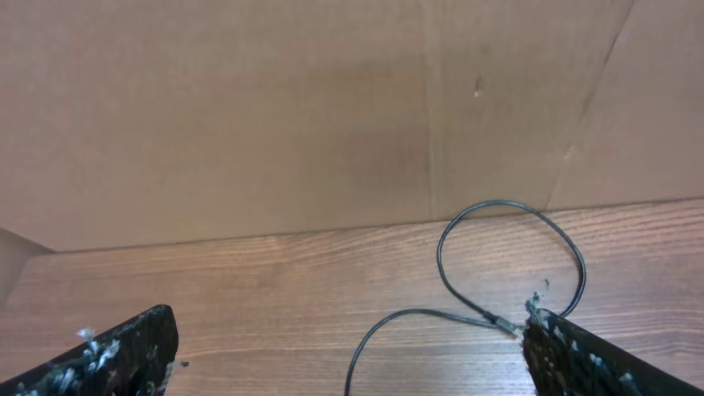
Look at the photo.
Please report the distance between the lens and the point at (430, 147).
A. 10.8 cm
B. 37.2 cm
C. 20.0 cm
B

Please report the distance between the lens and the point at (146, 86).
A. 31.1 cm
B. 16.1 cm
A

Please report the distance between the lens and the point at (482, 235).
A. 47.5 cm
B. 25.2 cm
A

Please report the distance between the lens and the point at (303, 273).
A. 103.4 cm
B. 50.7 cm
B

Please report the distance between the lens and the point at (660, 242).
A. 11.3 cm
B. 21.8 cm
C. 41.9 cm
C

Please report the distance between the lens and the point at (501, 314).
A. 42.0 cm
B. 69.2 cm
A

